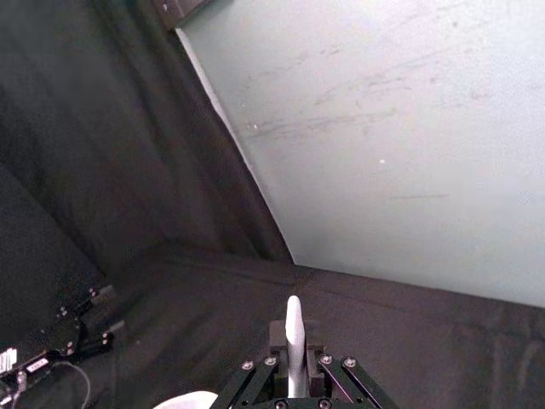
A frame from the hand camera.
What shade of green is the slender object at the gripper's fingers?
The slender object is not green; it is white.
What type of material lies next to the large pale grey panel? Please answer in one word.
Fabric
As seen in the photo, which lies farther from the camera: the spot seen at column 295, row 337 or the spot at column 175, row 98? Answer in a sentence.
I think the spot at column 175, row 98.
I'd like to know the distance between the spot seen at column 295, row 337 and the spot at column 175, row 98. Measure in centimeters. A rough figure will do. Tell me briefly.
About 84 cm apart.
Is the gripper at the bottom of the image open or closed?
Closed around an object
The spot at column 139, row 101 vs the spot at column 153, row 318: how much deeper into the scene is the first, in centimeters? A rough figure will do. Tell me briefly.
Roughly 24 cm farther from the camera.
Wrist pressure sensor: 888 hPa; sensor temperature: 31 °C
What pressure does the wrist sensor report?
888 hPa
So how far away from us is the spot at column 23, row 367 in this picture, in centimeters? A rough figure will do. Tell me briefly.
Close to 42 cm.
